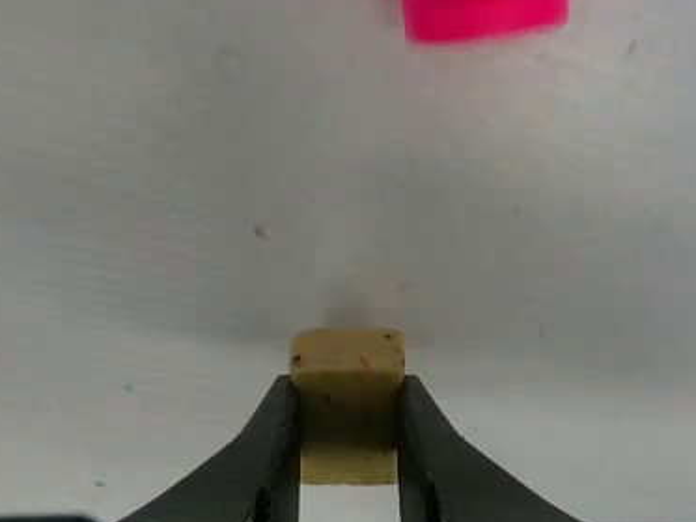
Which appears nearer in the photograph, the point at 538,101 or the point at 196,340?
the point at 538,101

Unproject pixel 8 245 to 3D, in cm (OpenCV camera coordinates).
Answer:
(-6.8, -0.3, 14.7)

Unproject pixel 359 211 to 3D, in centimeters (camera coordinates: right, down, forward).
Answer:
(0.2, -0.9, 14.3)

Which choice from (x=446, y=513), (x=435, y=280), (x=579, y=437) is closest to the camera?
(x=446, y=513)

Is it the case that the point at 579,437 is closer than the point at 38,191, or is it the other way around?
the point at 38,191

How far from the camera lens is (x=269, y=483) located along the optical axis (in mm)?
94

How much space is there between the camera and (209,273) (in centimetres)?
15.1

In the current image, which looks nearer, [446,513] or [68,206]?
[446,513]

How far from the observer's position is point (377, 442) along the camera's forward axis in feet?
0.471

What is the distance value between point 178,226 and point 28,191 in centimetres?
2.9

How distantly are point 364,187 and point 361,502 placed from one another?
9.2cm

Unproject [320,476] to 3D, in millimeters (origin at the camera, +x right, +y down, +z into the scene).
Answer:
(-6, 43, 146)

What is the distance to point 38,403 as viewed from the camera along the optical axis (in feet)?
0.559

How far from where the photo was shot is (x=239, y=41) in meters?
0.125

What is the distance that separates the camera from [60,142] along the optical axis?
0.135 m

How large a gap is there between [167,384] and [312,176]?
63 millimetres

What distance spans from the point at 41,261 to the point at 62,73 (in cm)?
4.1

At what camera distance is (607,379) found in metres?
0.166

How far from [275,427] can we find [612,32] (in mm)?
87

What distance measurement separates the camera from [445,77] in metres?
0.129

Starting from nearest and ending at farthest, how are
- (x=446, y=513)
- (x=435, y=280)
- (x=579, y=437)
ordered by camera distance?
(x=446, y=513) < (x=435, y=280) < (x=579, y=437)

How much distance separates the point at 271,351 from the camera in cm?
16.2

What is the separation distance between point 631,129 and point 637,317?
4.4 centimetres
